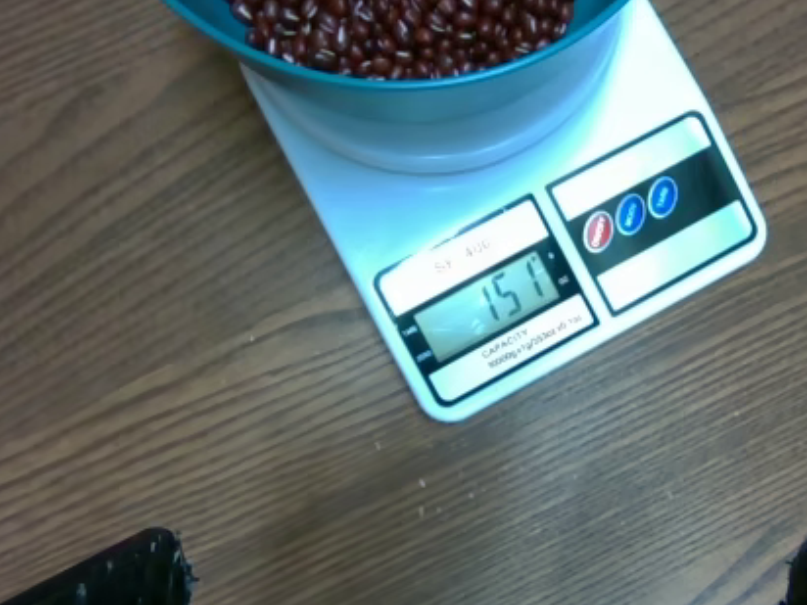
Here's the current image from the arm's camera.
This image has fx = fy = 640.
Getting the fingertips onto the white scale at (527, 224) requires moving 1.2 centimetres to the right, 0.7 centimetres up and 16.2 centimetres forward.
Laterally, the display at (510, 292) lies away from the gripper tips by 0.5 centimetres to the right.
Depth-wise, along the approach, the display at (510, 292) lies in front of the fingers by 15.1 centimetres.
